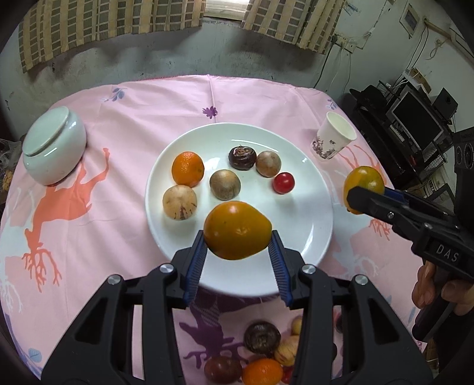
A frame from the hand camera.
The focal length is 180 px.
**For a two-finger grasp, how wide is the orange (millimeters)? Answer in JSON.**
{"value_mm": 39}

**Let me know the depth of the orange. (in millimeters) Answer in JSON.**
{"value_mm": 99}

